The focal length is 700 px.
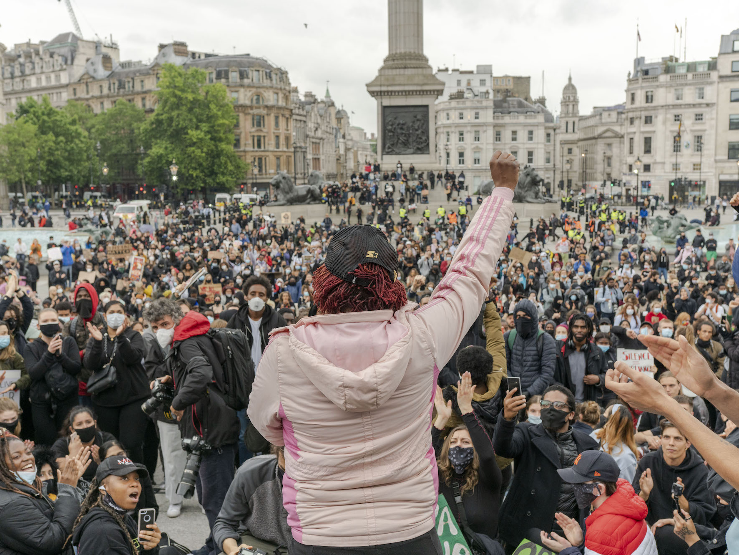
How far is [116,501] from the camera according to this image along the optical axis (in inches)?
166

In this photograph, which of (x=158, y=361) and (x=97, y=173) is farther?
(x=97, y=173)

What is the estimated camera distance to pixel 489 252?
2.30 m

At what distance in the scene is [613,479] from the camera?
151 inches

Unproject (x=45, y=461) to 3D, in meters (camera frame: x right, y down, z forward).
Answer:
(-2.54, 1.44, 5.49)

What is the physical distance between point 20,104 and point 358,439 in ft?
256

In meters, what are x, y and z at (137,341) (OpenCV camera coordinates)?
(-2.26, 0.63, 6.83)

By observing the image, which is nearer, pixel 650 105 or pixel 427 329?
pixel 427 329

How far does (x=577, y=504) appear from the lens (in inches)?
175

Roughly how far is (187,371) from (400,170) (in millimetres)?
31467

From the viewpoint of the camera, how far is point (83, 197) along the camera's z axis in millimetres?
76303

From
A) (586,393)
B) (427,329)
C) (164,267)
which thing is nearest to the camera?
(427,329)

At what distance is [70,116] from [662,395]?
8133cm

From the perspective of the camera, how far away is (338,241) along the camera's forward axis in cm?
212

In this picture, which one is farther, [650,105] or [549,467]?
[650,105]

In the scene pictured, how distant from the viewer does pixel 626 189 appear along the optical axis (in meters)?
75.7

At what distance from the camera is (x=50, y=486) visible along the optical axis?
17.6 feet

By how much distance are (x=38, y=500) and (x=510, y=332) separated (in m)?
5.53

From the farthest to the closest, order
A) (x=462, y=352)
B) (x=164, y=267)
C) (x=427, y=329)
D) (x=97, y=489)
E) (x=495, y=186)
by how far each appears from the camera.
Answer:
(x=164, y=267) → (x=462, y=352) → (x=97, y=489) → (x=495, y=186) → (x=427, y=329)

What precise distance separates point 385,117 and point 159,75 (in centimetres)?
5175

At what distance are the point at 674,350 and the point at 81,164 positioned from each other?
74.4 meters

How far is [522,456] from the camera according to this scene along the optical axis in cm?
475

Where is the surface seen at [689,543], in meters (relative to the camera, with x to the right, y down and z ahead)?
(1.65, 1.37, 3.57)
